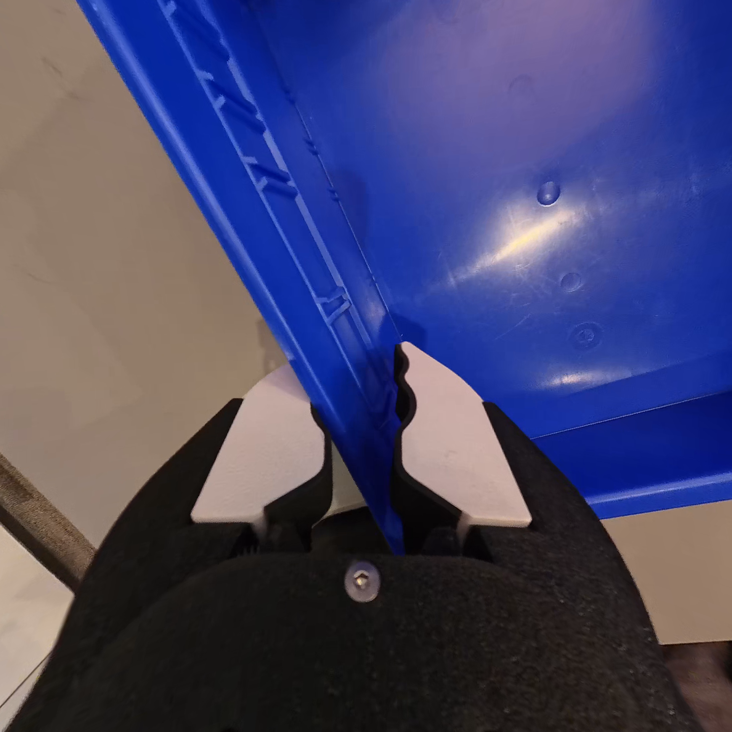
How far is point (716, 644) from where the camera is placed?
249 mm

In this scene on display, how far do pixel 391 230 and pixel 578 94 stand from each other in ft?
0.305

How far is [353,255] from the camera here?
15.3cm

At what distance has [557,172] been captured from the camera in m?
0.140

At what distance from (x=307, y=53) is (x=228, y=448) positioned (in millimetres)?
171

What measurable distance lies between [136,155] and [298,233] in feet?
0.462

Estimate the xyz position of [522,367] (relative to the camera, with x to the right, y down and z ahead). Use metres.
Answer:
(0.090, 0.001, 0.176)

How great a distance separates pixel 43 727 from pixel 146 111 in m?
0.111

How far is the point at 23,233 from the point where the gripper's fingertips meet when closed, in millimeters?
250

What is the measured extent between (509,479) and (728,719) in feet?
1.214

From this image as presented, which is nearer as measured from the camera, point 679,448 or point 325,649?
point 325,649

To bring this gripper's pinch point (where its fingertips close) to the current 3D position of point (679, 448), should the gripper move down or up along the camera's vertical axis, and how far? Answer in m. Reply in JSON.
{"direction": "down", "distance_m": 0.049}

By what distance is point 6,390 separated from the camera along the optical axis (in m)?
0.267

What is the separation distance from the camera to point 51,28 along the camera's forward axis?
15.7cm

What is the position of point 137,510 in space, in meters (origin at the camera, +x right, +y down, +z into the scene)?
(-0.047, 0.029, 0.062)

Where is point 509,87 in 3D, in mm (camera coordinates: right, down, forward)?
(62, -120, 132)

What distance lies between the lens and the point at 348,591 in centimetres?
4.9

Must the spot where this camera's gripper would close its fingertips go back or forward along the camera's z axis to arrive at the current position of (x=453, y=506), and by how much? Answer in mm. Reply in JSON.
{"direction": "back", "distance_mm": 79}

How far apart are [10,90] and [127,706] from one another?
0.959 feet

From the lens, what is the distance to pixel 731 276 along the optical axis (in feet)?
0.476

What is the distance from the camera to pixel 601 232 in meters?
0.146

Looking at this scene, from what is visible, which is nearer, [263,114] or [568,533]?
[568,533]

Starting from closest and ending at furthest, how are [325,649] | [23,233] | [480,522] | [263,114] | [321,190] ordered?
[325,649]
[480,522]
[263,114]
[321,190]
[23,233]

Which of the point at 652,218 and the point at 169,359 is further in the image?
the point at 169,359

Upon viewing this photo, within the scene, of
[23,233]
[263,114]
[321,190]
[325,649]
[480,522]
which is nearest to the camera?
[325,649]

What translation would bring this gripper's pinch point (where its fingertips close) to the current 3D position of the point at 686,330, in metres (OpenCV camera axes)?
(0.164, -0.010, 0.012)

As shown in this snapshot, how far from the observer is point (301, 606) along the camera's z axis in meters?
0.046
